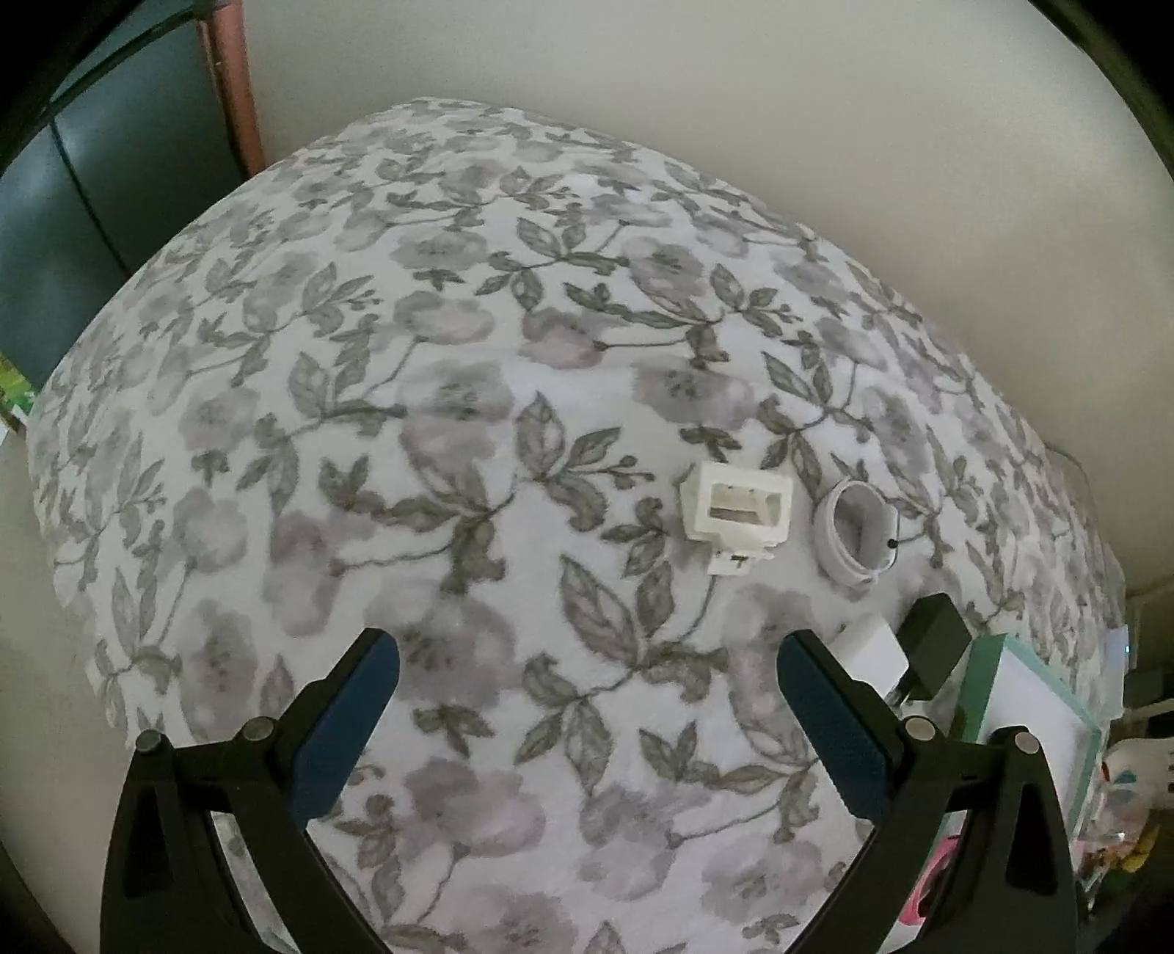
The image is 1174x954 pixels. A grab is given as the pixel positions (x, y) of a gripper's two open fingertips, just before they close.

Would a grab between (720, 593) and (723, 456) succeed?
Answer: Yes

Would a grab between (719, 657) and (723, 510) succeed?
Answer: No

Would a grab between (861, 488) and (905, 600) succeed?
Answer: No

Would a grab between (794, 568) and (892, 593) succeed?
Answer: No

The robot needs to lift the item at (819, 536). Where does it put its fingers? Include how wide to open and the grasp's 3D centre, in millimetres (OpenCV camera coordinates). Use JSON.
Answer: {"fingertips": [[831, 475], [880, 590]], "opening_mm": 74, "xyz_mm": [157, 16, 226]}

